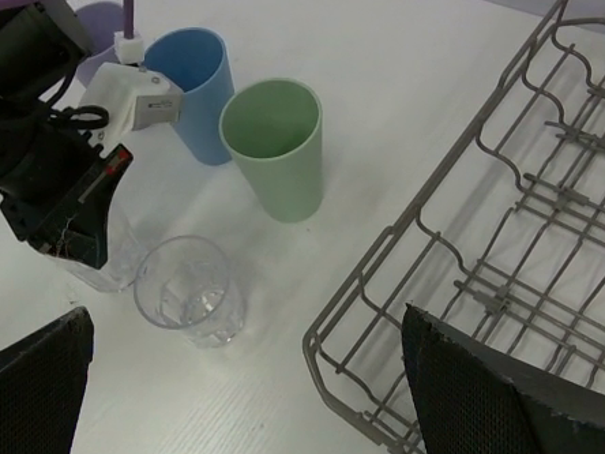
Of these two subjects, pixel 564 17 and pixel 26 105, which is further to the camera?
pixel 564 17

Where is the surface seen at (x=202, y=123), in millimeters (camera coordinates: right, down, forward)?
(-98, -100, 514)

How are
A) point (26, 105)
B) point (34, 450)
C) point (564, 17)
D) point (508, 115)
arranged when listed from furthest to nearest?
1. point (564, 17)
2. point (508, 115)
3. point (26, 105)
4. point (34, 450)

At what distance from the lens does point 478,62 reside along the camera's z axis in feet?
1.98

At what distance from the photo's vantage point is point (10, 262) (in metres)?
0.56

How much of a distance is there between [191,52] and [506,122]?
32.4 centimetres

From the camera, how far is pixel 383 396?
17.55 inches

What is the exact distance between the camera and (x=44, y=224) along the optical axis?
355 millimetres

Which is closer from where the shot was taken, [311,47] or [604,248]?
[604,248]

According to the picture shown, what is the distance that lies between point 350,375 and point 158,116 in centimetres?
26.1

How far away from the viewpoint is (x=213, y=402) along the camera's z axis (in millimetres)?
462

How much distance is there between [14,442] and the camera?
0.308 feet

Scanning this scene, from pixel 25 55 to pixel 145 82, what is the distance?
96mm

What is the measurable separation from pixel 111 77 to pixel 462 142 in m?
0.29

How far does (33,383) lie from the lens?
10.3cm

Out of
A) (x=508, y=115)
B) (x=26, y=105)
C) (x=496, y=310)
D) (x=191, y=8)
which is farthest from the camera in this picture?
(x=191, y=8)

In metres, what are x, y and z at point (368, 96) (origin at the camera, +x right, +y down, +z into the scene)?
(0.072, -0.144, 0.603)

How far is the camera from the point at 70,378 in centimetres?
12.4

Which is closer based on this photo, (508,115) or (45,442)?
(45,442)

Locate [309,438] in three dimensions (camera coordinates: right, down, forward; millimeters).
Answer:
(6, 175, 438)

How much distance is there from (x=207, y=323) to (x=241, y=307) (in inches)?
1.93

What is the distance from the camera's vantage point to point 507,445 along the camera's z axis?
0.09 metres

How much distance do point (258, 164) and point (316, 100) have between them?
0.240 ft
